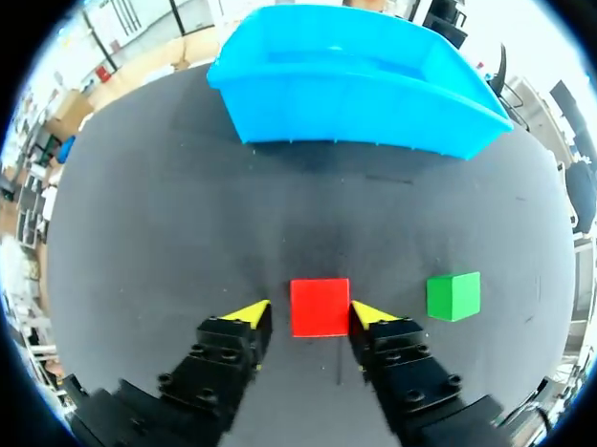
red cube position in the image - column 319, row 307
direct distance the point at column 165, row 116–the point at column 270, row 343 - 24.2 cm
further back: the point at column 319, row 178 or the blue box near column 359, row 108 - The point at column 319, row 178
